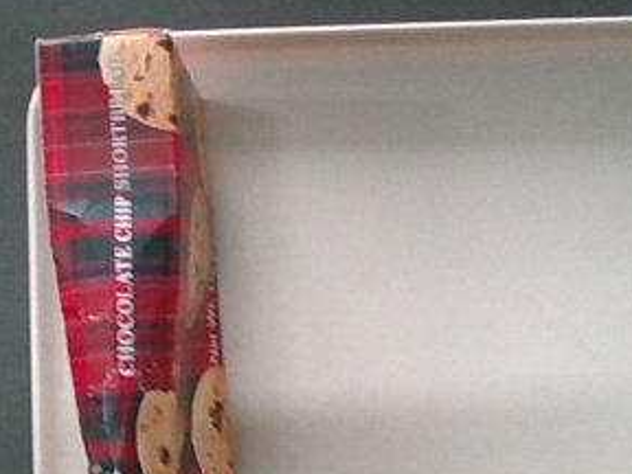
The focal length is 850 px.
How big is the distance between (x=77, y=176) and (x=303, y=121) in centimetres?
11.4

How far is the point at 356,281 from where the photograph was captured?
326mm

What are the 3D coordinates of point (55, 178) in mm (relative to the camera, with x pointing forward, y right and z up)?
(242, -75, 17)

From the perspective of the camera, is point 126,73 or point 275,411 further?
point 275,411

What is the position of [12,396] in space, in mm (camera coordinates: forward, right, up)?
(321, -117, -61)

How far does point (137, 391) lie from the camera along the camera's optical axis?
23.4cm

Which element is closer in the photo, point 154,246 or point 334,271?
point 154,246

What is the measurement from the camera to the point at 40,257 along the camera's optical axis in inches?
12.91

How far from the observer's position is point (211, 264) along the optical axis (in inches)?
12.38

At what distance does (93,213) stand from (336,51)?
0.137m

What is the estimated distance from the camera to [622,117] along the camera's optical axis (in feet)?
1.096

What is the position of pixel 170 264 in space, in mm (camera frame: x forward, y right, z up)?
(243, -42, -8)

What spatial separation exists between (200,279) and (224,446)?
6.4 cm

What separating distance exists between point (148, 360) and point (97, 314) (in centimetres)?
1.9

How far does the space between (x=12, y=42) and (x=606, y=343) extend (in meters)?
0.259

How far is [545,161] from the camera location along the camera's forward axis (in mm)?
332

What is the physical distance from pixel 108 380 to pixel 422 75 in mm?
175

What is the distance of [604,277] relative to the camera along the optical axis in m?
0.327

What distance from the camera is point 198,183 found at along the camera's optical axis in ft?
0.952

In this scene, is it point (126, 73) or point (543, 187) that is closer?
point (126, 73)

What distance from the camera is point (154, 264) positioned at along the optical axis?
241 millimetres
